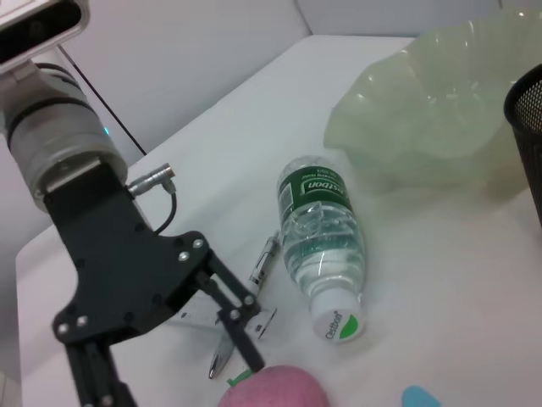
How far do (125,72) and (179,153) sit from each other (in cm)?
16.3

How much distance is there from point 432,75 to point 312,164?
0.547ft

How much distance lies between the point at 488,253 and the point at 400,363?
9.5 cm

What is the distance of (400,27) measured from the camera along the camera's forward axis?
26.66 inches

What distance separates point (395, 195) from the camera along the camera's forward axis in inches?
17.08

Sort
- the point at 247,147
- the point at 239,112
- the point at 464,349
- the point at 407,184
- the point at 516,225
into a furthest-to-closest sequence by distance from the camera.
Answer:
the point at 239,112, the point at 247,147, the point at 407,184, the point at 516,225, the point at 464,349

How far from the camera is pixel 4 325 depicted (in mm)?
825

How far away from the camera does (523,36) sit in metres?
0.45

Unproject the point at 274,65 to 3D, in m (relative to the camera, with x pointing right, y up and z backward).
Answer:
(-0.003, 0.233, -0.860)

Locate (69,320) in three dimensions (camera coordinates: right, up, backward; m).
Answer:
(-0.102, -0.057, -0.255)

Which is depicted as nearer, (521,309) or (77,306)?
(77,306)

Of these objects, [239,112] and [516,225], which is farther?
[239,112]

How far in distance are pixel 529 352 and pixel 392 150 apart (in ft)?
0.76

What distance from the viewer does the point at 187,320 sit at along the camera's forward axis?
440mm

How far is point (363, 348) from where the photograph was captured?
33.2 centimetres

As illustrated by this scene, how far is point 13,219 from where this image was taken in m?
0.79

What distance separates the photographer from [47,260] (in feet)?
2.30

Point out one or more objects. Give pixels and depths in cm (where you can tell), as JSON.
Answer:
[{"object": "peach", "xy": [274, 387]}, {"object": "green label", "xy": [315, 186], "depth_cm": 40.0}, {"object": "pale green fruit plate", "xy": [424, 119], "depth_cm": 49.6}]
